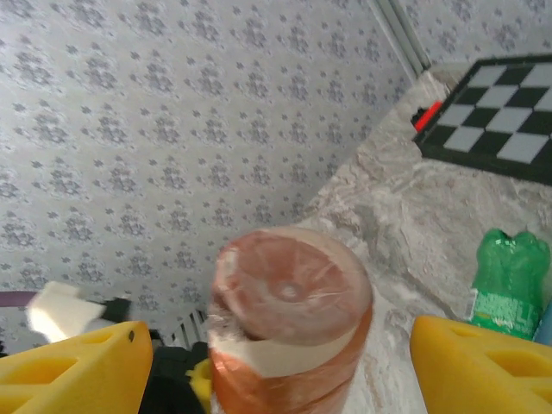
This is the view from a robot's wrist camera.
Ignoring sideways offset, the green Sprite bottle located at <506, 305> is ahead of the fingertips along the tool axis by 16.7 cm.
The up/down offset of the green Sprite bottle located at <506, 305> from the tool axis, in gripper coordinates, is 13.9 cm down.
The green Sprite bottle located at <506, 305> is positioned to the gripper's right.
